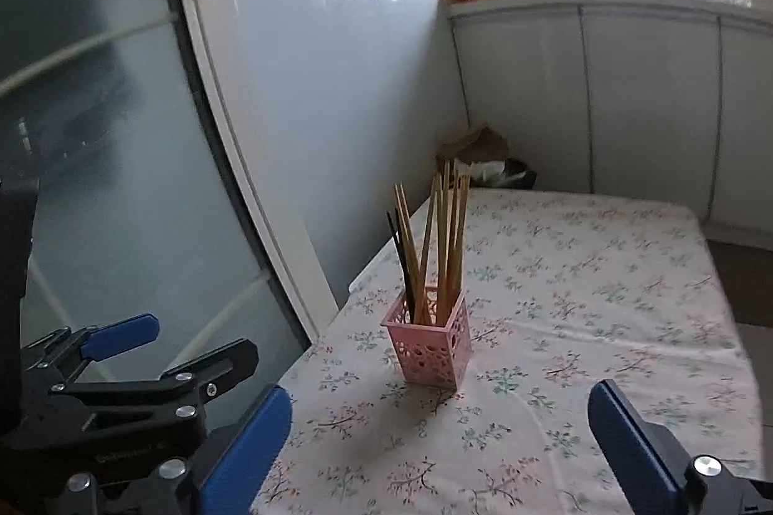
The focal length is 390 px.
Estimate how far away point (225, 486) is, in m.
0.070
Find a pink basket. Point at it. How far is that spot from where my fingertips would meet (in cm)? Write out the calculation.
Where the fingertips would meet: at (443, 390), depth ≈ 12.9 cm
Pink basket: at (435, 355), depth ≈ 41.6 cm
Forward = object depth - fingertip depth = 41.6 - 12.9 = 28.7 cm
Right of the fingertips ≈ -0.7 cm
Down from the fingertips ≈ 4.2 cm
Straight-line distance = sqrt(forward^2 + right^2 + down^2) = sqrt(28.7^2 + (-0.7)^2 + 4.2^2) = 29.0 cm
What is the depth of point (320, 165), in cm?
68.9
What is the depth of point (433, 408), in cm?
42.5
